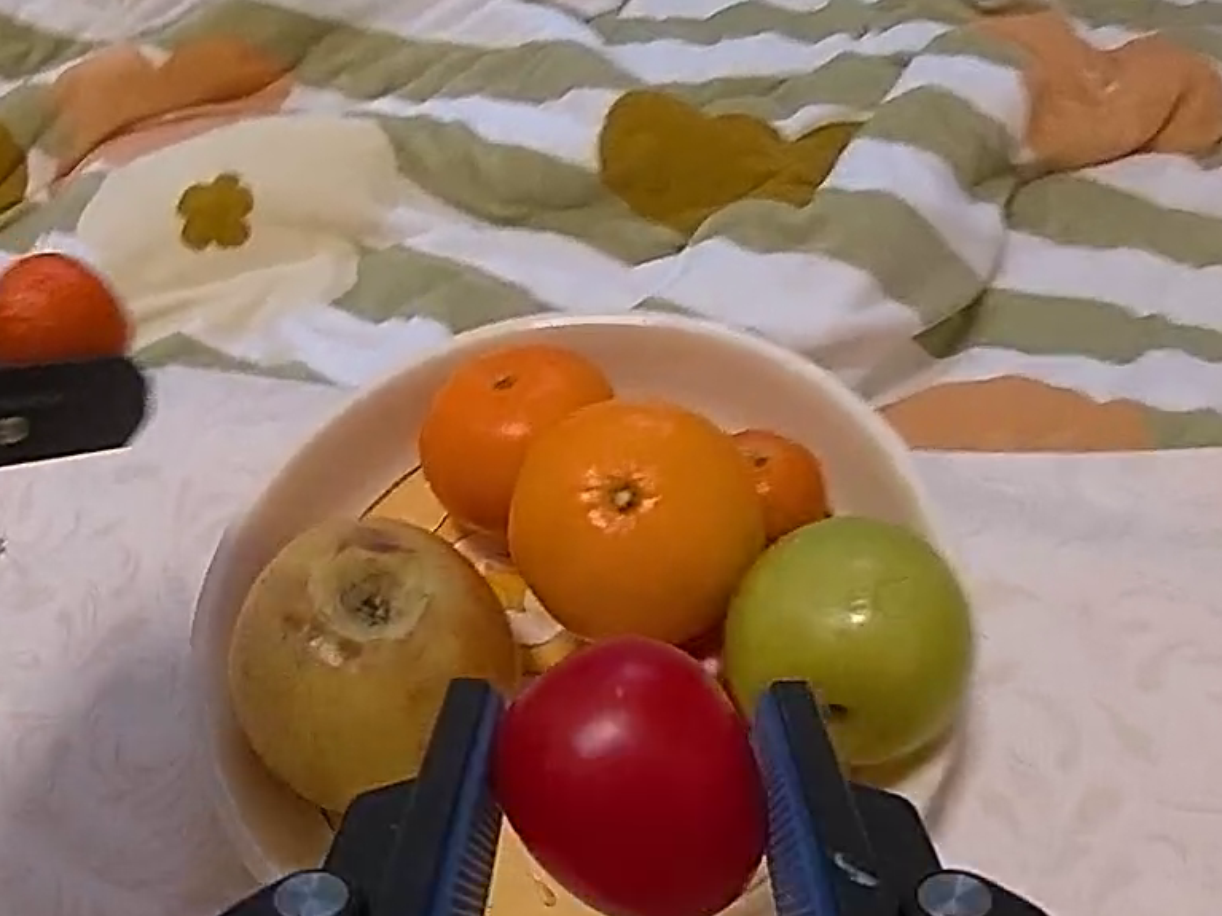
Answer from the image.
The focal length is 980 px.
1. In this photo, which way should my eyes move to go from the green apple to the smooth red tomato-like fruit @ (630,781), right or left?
Left.
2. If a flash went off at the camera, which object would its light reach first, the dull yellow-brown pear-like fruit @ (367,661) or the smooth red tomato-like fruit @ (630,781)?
The smooth red tomato-like fruit.
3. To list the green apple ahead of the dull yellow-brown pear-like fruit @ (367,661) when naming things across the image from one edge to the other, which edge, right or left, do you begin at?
Right.
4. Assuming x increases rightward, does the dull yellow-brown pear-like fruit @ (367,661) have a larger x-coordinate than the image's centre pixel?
No.
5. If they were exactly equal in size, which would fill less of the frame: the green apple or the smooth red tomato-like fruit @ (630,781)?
The green apple.
